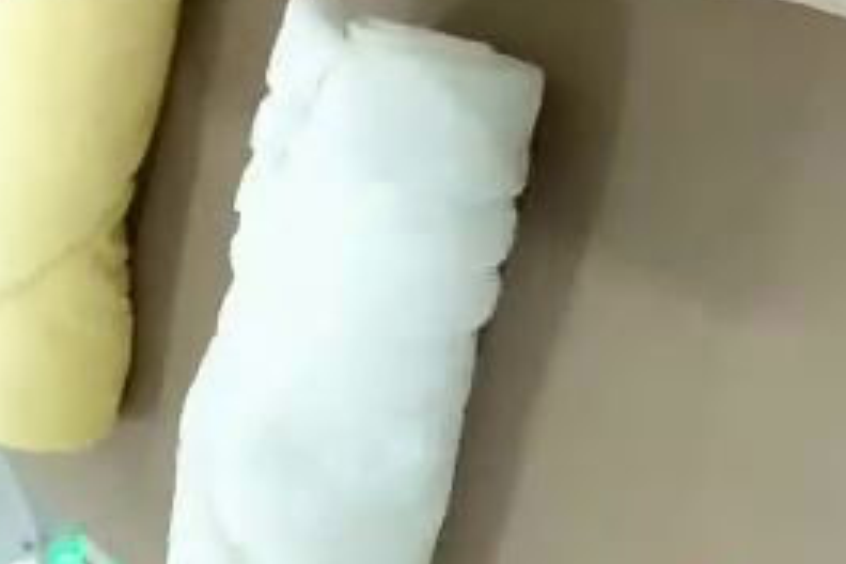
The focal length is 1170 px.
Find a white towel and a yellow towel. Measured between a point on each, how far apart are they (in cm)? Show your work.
White towel: at (392, 129), depth ~ 29.9 cm
Yellow towel: at (72, 8), depth ~ 40.4 cm
Offset across the image ~ 14.4 cm
Depth offset = 40.4 - 29.9 = 10.5 cm
Straight-line distance = sqrt(offset across the image**2 + depth offset**2) = sqrt(14.4**2 + 10.5**2) = 17.8 cm
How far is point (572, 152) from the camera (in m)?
0.337
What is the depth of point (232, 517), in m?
0.334
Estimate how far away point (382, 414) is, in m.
0.325
